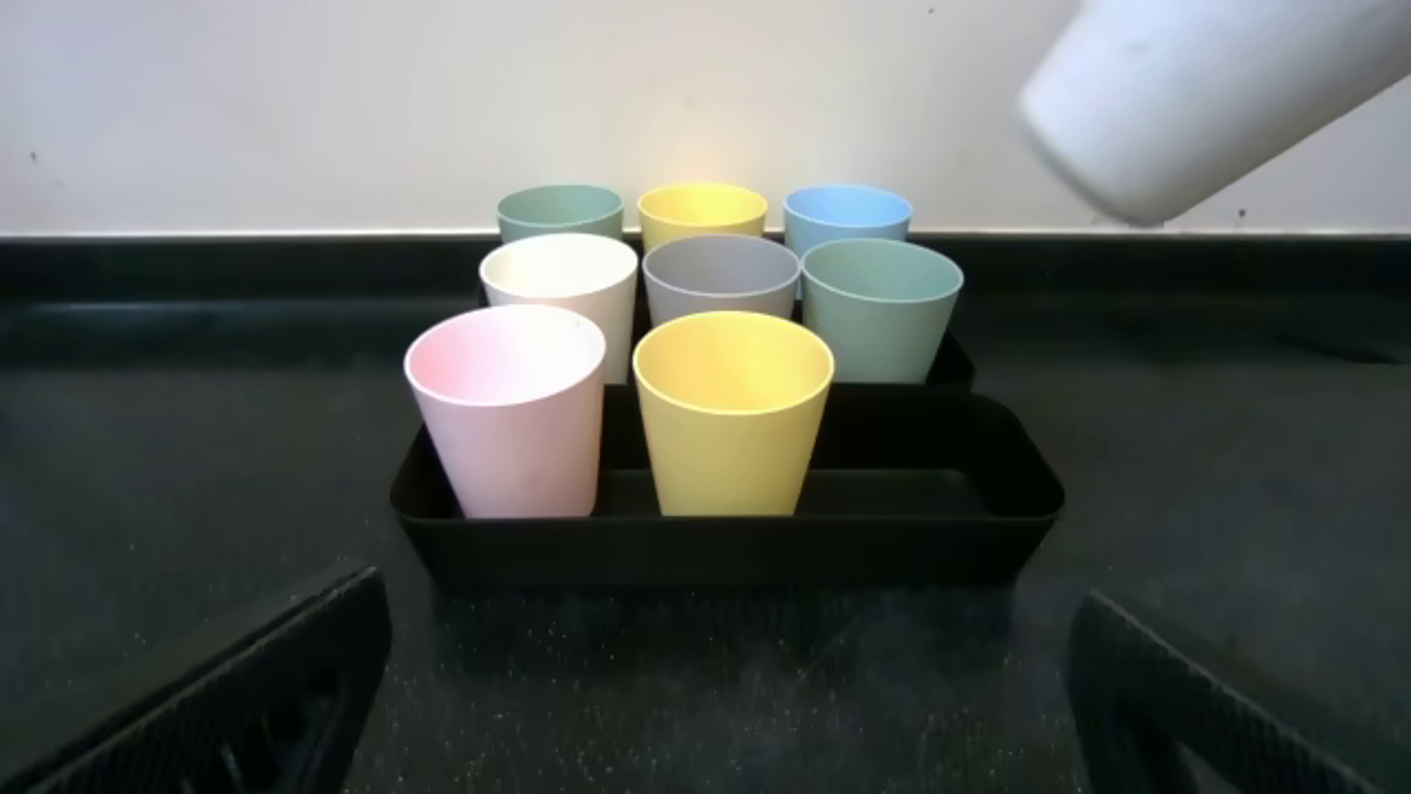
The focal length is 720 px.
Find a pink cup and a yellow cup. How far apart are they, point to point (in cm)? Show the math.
Pink cup: at (508, 362), depth ≈ 30.5 cm
Yellow cup: at (733, 367), depth ≈ 29.7 cm
Offset across the image ≈ 9.5 cm
Depth offset = 30.5 − 29.7 = 0.8 cm
Straight-line distance = √(offset across the image² + depth offset²) = √(9.5² + 0.8²) = 9.5 cm
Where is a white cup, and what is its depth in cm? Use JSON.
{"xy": [1182, 87], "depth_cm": 16.0}
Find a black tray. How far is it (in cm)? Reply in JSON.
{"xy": [933, 492], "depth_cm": 33.8}
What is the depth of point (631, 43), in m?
0.43
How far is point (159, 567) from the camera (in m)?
0.30
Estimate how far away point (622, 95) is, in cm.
44.2
